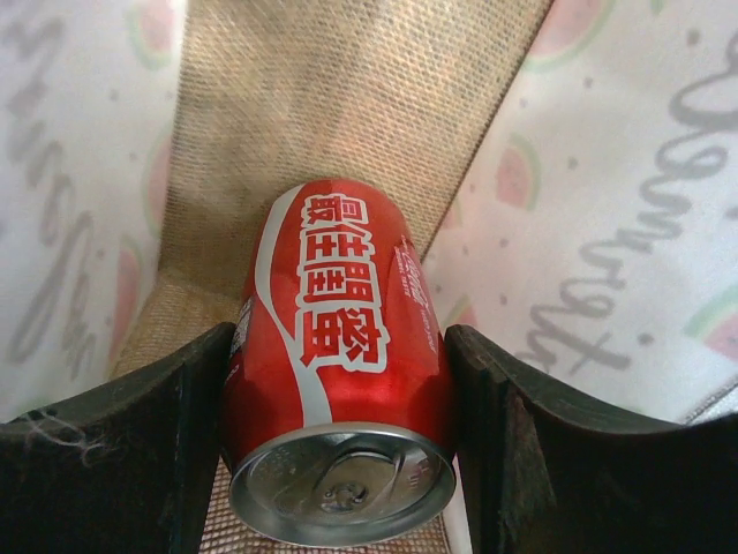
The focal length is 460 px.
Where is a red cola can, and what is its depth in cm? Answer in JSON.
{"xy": [339, 412], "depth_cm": 9.8}
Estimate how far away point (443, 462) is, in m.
0.11
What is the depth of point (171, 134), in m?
0.17
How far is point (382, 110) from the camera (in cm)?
17.3
